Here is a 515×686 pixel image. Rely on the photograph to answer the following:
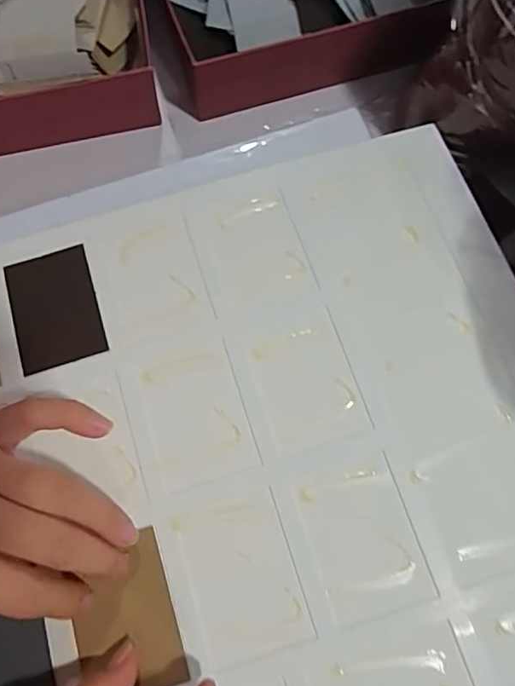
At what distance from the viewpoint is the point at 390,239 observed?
1.074ft

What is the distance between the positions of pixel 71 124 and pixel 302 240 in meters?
0.186

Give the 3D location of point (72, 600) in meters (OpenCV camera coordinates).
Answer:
(-0.083, 0.114, 0.256)

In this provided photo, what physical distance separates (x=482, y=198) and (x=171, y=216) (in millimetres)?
221

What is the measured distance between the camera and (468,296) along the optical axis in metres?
0.323

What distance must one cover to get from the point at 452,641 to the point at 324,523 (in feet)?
0.241

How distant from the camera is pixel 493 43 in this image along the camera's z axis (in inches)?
11.76

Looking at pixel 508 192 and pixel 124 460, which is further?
pixel 508 192

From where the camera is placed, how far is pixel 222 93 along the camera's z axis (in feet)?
1.226

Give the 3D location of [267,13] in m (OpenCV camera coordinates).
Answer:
(0.007, -0.232, 0.381)

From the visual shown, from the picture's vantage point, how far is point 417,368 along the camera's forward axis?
30.8 cm

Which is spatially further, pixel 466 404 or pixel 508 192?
pixel 508 192

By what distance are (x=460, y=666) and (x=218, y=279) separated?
0.217 m

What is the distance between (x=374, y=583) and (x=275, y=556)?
0.047 m

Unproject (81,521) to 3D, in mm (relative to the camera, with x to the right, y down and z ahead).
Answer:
(-77, 76, 246)

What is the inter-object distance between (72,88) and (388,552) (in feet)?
1.046

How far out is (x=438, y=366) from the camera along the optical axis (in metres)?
0.309

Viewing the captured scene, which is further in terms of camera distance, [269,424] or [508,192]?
[508,192]

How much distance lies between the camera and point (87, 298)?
311 mm

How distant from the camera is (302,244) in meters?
0.323

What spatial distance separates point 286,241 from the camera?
1.059 feet
